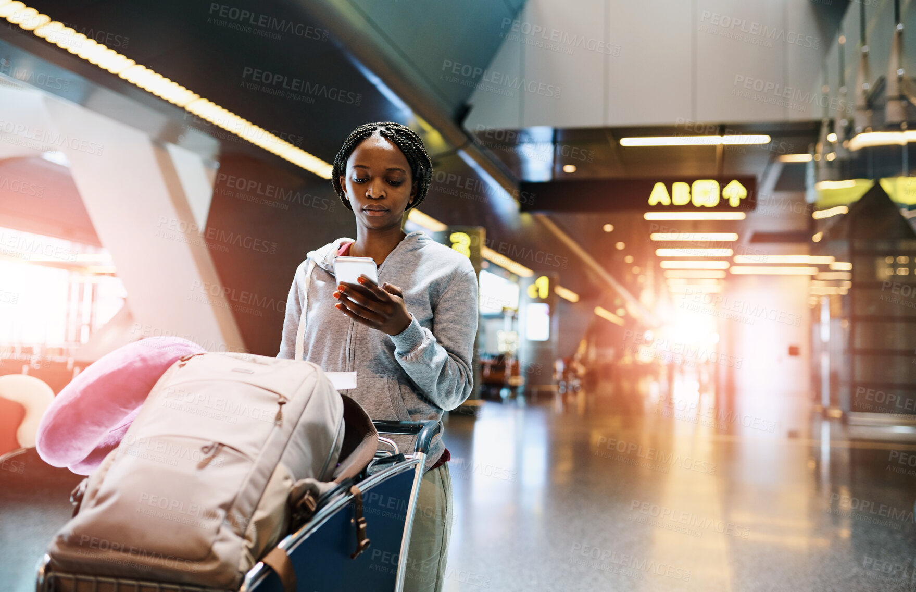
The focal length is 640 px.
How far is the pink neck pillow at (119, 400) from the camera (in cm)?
114.6
